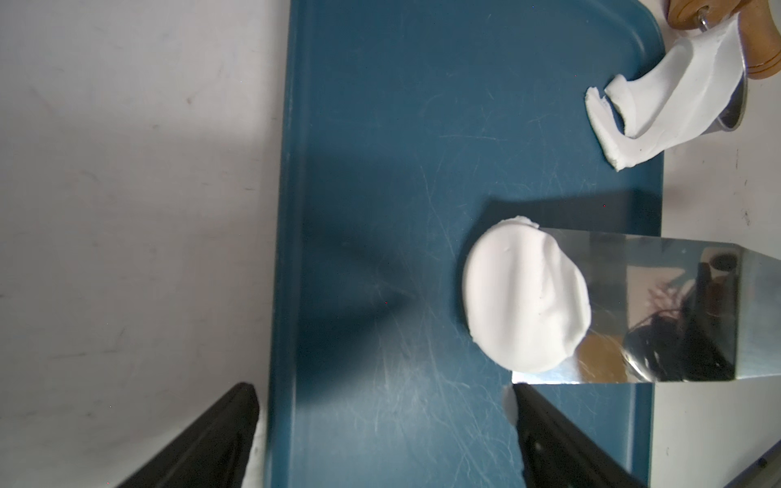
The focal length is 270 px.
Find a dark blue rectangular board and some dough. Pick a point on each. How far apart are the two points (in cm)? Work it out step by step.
Dark blue rectangular board: pixel (440, 138), depth ≈ 13.3 cm
Dough: pixel (527, 307), depth ≈ 13.5 cm
Gap in the image plane ≈ 8.9 cm
Depth gap = 13.5 - 13.3 = 0.2 cm
Straight-line distance = sqrt(gap in the image plane^2 + depth gap^2) = sqrt(8.9^2 + 0.2^2) = 8.9 cm
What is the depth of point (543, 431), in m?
0.08
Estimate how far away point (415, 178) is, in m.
0.13
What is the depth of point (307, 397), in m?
0.11
